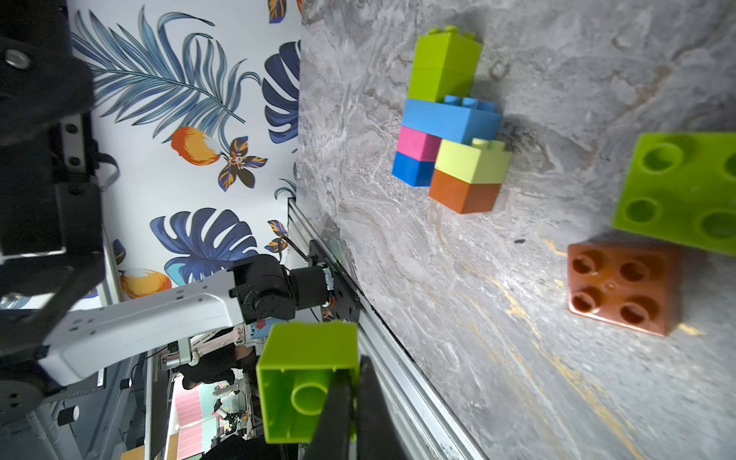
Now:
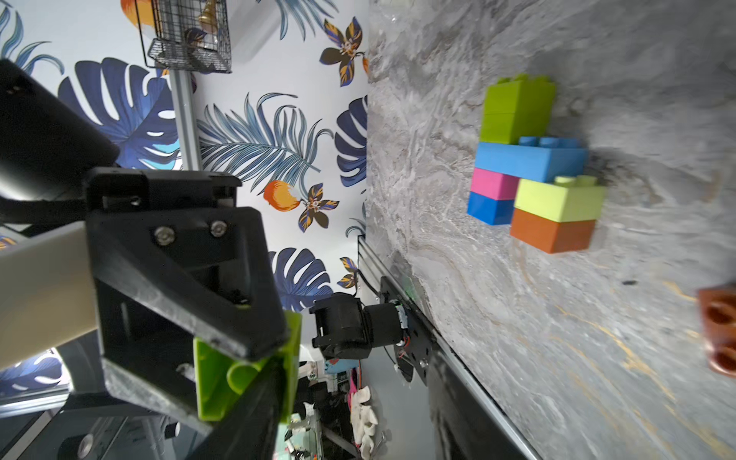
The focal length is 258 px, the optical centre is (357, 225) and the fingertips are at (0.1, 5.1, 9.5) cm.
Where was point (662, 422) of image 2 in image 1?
[529, 354]
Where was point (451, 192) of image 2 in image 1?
[380, 153]
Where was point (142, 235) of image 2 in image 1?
out of view
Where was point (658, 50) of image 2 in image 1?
[569, 18]
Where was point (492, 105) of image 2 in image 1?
[422, 59]
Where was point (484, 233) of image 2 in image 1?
[407, 196]
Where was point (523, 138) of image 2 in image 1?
[448, 97]
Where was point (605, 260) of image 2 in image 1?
[504, 222]
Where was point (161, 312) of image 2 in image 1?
out of view
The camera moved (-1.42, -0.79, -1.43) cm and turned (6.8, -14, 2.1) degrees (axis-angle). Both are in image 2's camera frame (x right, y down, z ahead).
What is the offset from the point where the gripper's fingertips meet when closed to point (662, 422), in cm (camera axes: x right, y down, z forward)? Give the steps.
Match in image 1: (529, 354)
Lens distortion: small
Without the rotation = (529, 354) rotated by (-6.8, 14, -2.1) degrees = (670, 425)
Disparity in x = 670 − 662 = 8 px, too small to triangulate
Depth ≈ 13.5 cm
Right of the camera ≈ 16.0 cm
Down from the camera ≈ 9.6 cm
From the fingertips = (right, down, depth) − fingertips = (16.0, 9.6, 13.5) − (0.1, 5.1, 9.5) = (15.9, 4.5, 4.0) cm
Between the fingers? no
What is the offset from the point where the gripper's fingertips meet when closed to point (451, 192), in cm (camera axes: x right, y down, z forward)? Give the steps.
Match in image 1: (380, 153)
Lens distortion: small, but non-square pixels can throw off triangulation
Depth ≈ 30.3 cm
Right of the camera ≈ 11.1 cm
Down from the camera ≈ -3.6 cm
From the fingertips = (right, down, depth) − fingertips = (11.1, -3.6, 30.3) − (0.1, 5.1, 9.5) = (11.0, -8.7, 20.8) cm
Between the fingers? no
